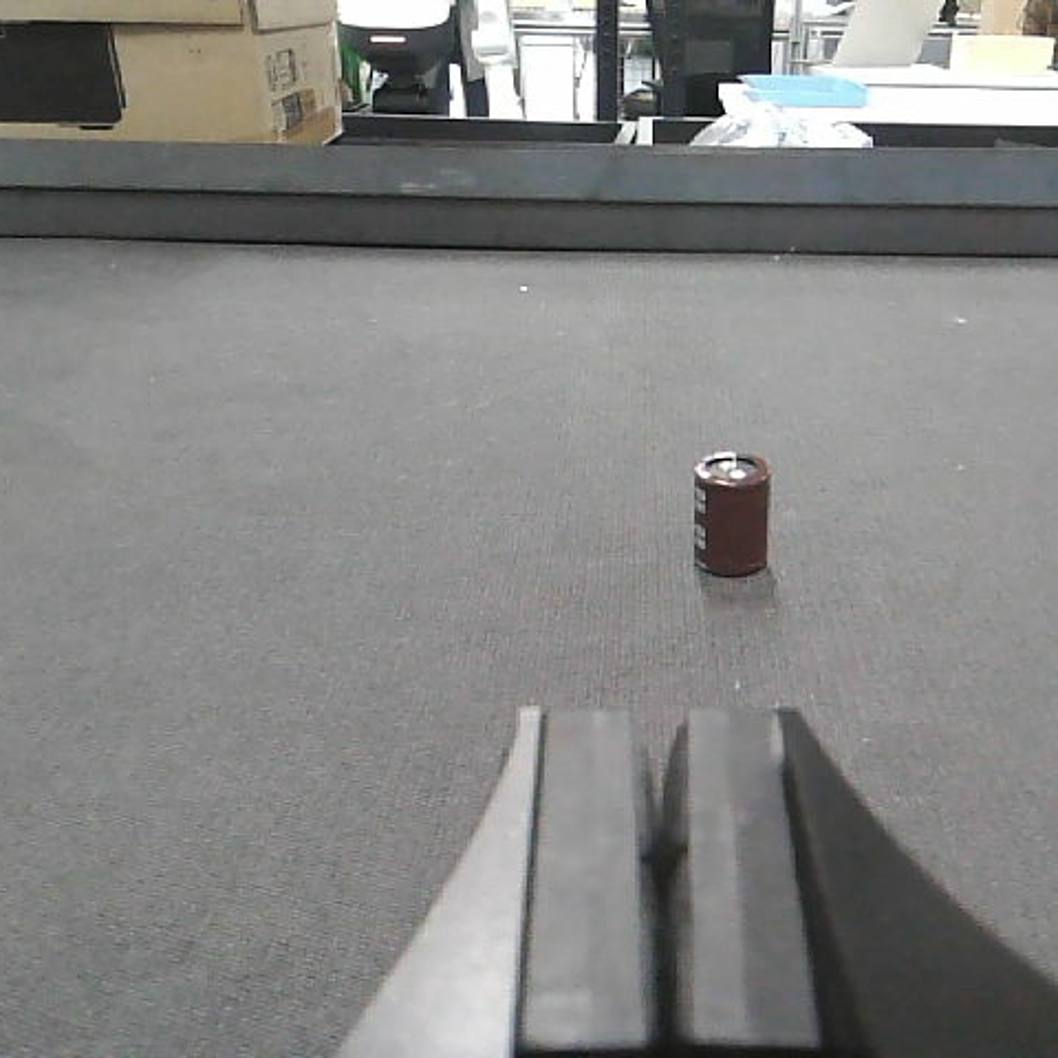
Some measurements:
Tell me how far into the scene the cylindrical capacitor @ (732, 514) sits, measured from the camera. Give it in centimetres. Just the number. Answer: 42
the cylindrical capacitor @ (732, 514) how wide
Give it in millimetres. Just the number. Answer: 29
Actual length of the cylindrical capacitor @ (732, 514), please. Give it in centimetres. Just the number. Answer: 5
